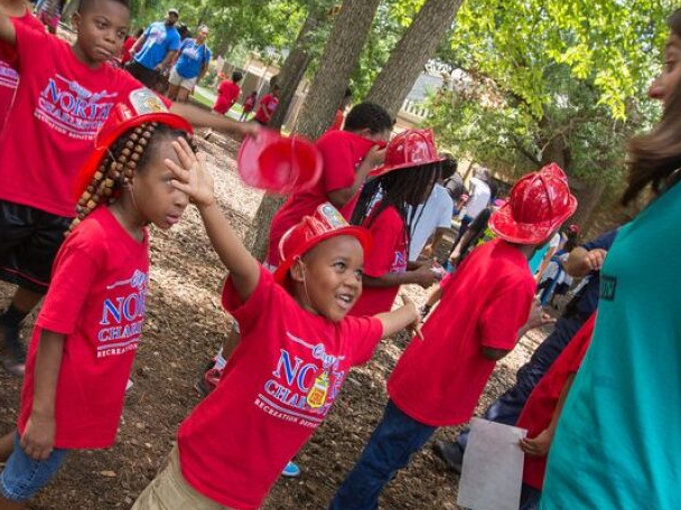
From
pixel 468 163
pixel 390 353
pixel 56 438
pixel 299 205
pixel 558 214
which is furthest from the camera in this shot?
pixel 468 163

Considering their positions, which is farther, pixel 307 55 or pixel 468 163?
pixel 468 163

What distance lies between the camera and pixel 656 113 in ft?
61.0

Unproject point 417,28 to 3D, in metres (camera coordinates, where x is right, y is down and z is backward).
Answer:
(0.65, -1.88, -6.30)

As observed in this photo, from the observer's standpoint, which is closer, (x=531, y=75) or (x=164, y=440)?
(x=164, y=440)

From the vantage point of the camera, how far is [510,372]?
9.93 m

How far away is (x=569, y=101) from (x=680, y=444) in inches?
911

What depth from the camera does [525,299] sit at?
3597 mm

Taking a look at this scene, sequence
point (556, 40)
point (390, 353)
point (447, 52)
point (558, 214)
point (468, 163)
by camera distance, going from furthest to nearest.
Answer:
point (468, 163)
point (447, 52)
point (556, 40)
point (390, 353)
point (558, 214)

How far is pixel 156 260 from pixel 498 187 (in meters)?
21.6

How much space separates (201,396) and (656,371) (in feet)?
13.2

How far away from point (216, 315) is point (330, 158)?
8.03ft

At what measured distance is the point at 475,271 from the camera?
3800 millimetres

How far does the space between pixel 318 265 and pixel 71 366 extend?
0.89 metres

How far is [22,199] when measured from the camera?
12.8 feet

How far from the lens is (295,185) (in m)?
4.40

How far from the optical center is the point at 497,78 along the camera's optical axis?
17.2 metres

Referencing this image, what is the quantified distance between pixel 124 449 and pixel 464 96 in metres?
22.3

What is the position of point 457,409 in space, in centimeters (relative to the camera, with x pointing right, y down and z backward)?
(59, 79, -377)

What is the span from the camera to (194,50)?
1660 cm

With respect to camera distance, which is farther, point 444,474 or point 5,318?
point 444,474

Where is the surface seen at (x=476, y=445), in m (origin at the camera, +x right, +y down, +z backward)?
(0.52, 0.72, -2.80)

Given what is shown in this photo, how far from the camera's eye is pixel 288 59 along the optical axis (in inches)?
850
